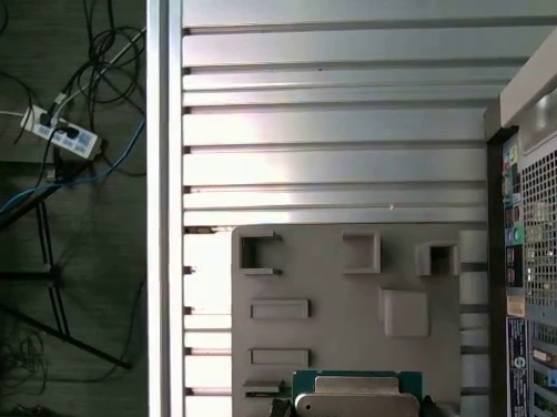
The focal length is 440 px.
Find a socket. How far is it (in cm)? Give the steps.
Pixel: (85, 144)
Opposite edges: (25, 115), (99, 151)
Apparent span = sqrt((99 - 25)**2 + (151 - 115)**2) = 82 px
Real span ~ 24.5 cm
Distance = focal length * real span / apparent span = 440 * 24.5 / 82 = 131.5 cm
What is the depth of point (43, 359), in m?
1.306
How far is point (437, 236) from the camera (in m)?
0.417
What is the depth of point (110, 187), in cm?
130.7
